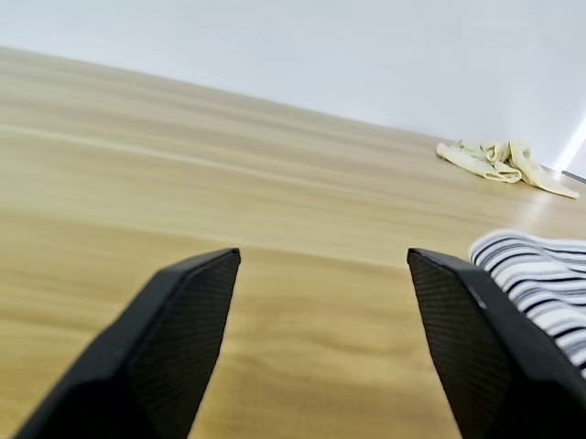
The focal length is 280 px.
Query: Looking at this photo, what's the depth of the crumpled pale yellow cloth located at (x=503, y=161) (centimeters)? Leave out the unit.
Result: 52.7
Query: Quick one: depth of the surface at (x=218, y=80) (centimeters)? Leave out the unit.
Result: 54.3
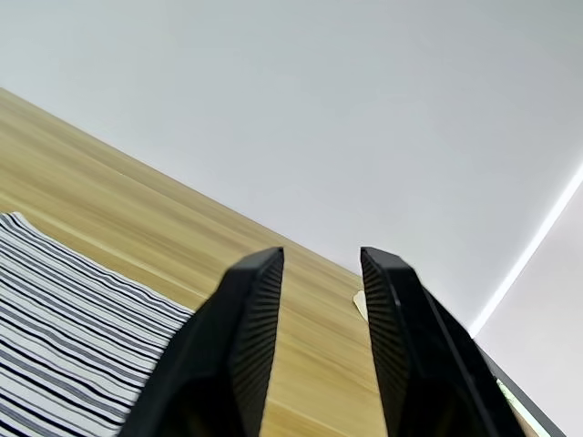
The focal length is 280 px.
Query: Looking at this photo, what's the depth of the surface at (x=332, y=277) (centimeters)? Leave out the unit.
Result: 71.4
Query: Quick one: depth of the surface at (x=237, y=99) (centimeters)? Leave out the unit.
Result: 65.4
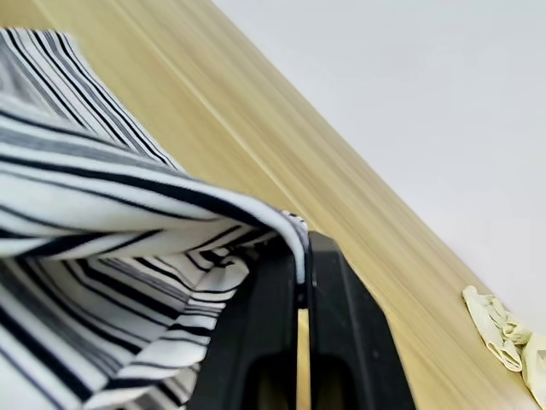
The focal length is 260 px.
Query: Looking at this photo, what's the depth of the pale crumpled rag located at (x=502, y=336) (centimeters)? Leave out the unit.
Result: 44.3
Query: Quick one: depth of the white wall located at (x=409, y=94) (centimeters)? Leave out the unit.
Result: 51.1
